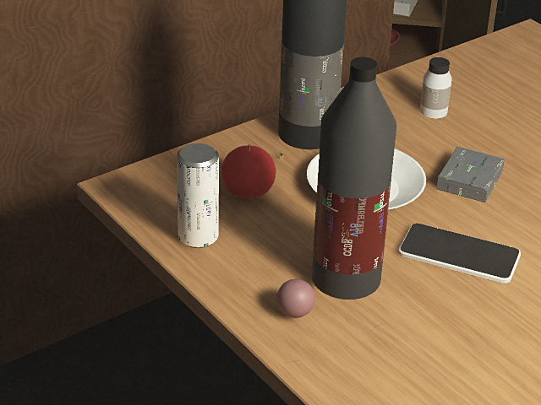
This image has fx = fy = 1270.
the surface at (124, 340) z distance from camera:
2.4m
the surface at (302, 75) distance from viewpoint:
1.8m
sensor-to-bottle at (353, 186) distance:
1.5m
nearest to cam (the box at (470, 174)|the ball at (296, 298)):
the ball
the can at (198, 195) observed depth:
1.6m
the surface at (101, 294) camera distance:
2.4m
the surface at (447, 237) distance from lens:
1.7m
